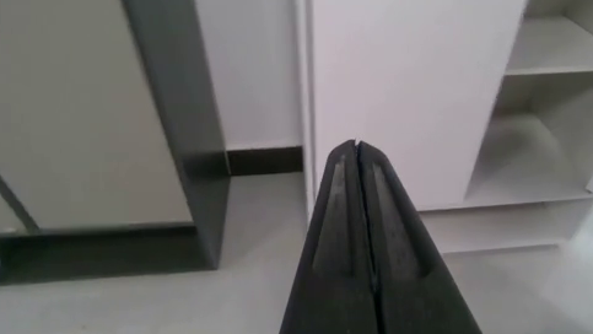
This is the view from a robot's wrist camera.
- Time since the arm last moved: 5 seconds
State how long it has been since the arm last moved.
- 5 seconds
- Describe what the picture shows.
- A dark gripper points into a room with a pale floor, a grey cabinet-like unit with a dark base on the left, and a white unit with open shelves on the right.
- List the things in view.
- Gripper, cabinets, shelves, wall, floor
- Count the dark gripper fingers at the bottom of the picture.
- Two
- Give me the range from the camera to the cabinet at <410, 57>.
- 40.5 centimetres.
